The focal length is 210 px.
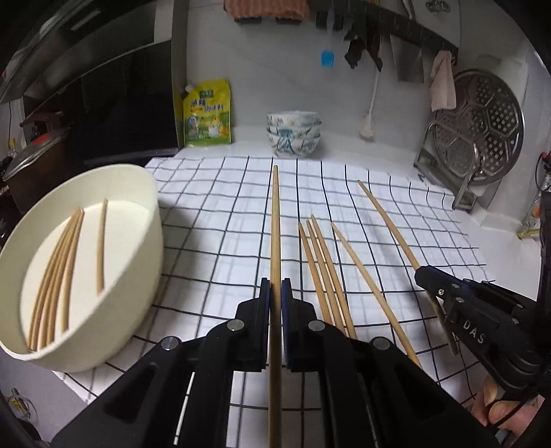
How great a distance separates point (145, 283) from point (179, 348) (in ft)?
0.370

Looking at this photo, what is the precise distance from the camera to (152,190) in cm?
19.8

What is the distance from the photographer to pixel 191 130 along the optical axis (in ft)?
1.525

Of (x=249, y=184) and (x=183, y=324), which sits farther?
(x=249, y=184)

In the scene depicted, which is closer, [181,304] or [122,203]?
[181,304]

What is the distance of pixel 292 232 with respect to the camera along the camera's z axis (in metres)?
0.269

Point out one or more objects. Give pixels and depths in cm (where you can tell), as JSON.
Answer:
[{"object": "checked cloth", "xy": [213, 221], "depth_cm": 27.5}, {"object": "cream bin", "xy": [137, 241]}, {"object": "stacked bowls", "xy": [293, 133], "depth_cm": 37.4}]

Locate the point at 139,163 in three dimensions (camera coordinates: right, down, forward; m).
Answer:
(-0.337, -0.167, 0.424)

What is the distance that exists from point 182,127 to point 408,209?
1.793ft

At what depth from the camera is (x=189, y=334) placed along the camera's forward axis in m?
0.161

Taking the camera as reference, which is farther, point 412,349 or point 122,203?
point 122,203

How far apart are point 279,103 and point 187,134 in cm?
24.6

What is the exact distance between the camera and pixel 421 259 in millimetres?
245

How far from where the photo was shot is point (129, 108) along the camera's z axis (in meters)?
0.370

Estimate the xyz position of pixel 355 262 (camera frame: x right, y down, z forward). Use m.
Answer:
(0.095, 0.037, 0.235)

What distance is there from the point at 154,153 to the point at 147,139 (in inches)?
1.68

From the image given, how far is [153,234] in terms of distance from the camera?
6.26 inches

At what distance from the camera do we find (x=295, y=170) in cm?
37.8
